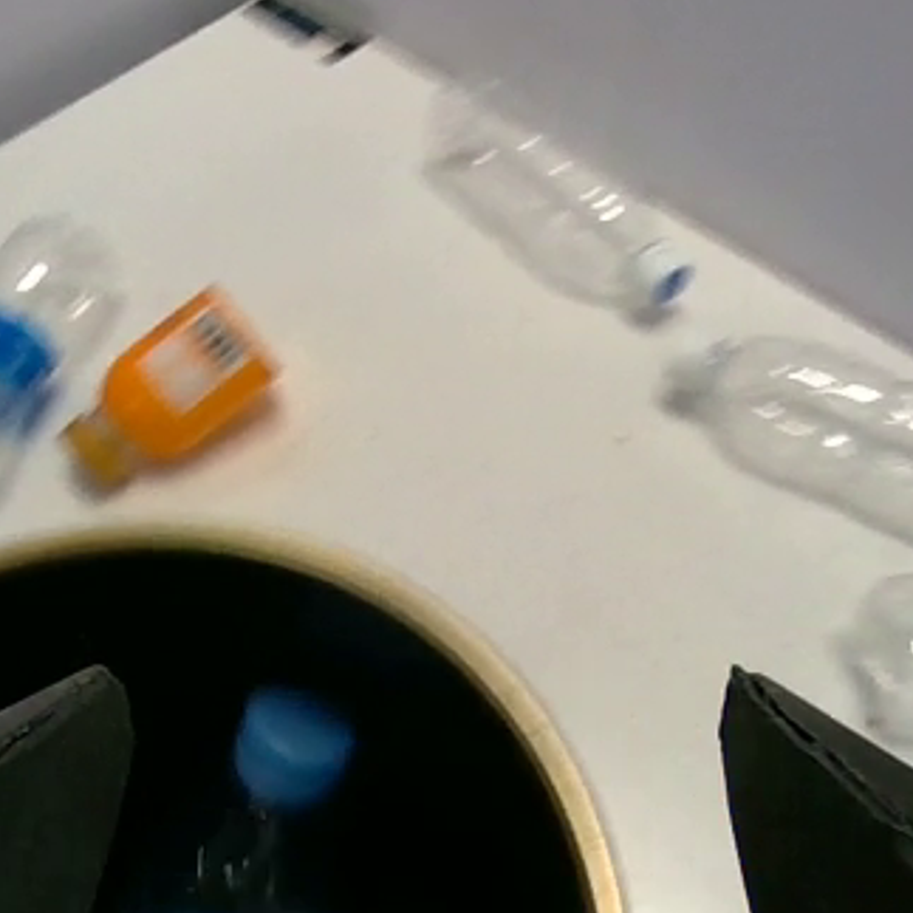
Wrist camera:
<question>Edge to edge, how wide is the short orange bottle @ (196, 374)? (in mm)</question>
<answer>64 mm.</answer>
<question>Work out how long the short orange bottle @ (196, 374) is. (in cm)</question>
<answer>12.0 cm.</answer>
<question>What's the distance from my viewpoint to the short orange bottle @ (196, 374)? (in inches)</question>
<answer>23.2 in.</answer>
